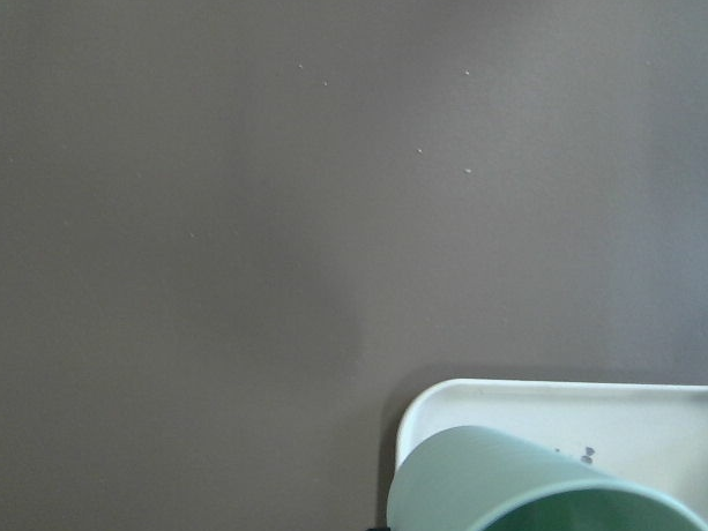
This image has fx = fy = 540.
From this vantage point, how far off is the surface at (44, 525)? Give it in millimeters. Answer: 244 mm.
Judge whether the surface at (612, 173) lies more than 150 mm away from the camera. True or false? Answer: True.
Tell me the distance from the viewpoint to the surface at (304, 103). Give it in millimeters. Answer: 293 mm.
